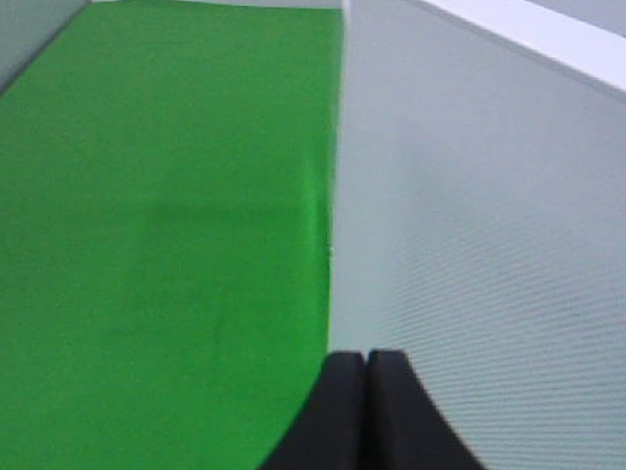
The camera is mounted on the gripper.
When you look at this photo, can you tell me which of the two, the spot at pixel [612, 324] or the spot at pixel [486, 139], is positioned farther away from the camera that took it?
the spot at pixel [486, 139]
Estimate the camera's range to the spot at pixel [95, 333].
18.7 inches
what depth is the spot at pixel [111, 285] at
20.4 inches
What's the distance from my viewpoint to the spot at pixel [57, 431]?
16.2 inches
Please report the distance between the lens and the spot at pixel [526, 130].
7.2 inches
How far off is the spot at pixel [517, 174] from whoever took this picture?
7.4 inches
